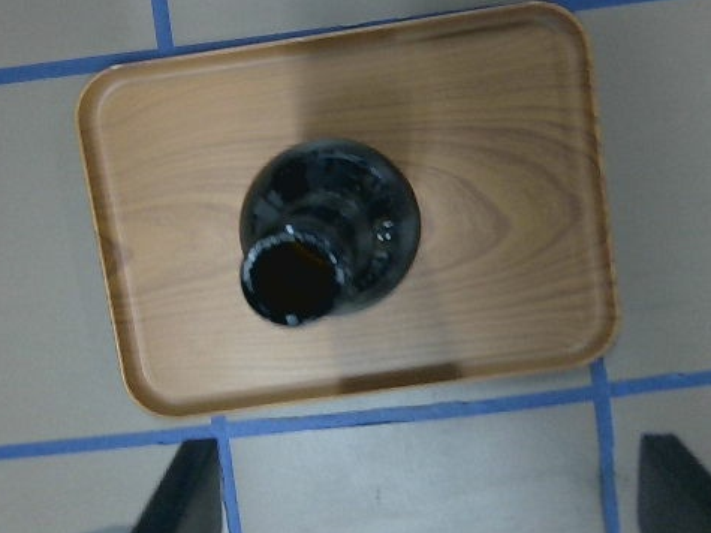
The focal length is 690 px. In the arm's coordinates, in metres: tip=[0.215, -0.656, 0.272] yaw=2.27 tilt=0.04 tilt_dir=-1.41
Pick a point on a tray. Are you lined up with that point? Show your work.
Tray: at (517, 142)
Where the gripper would land: (404, 257)
Error right in the picture ≈ 0.069 m
Error up in the picture ≈ 0.071 m
Picture right, in the arm's axes = (cos(yaw), sin(yaw)) = (cos(2.27), sin(2.27)) = (-0.644, 0.765)
Picture up, in the arm's axes = (-sin(yaw), cos(yaw)) = (-0.765, -0.644)
Move = error right × picture right + error up × picture up = 0.069 × (-0.644, 0.765) + 0.071 × (-0.765, -0.644) = (-0.099, 0.007) m
Goal = tip + move = (0.215, -0.656) + (-0.099, 0.007) = (0.116, -0.649) m
Distance to move = √((-0.099)² + 0.007²) = 0.099 m
Lined up (within 0.02 m)? 0.099 ≥ 0.02, so no
